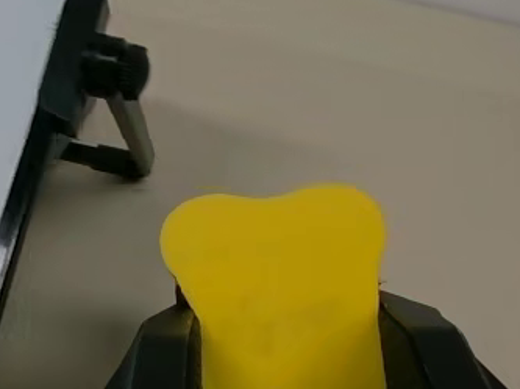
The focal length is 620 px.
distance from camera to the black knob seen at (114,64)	15 cm
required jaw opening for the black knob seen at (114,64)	2 cm
